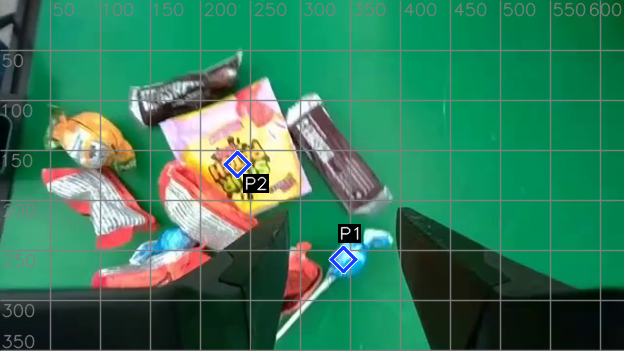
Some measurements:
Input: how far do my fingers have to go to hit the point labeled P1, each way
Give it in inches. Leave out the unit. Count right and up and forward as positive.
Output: (0.4, -2.3, 2.5)
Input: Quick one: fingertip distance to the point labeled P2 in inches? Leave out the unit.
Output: 4.5
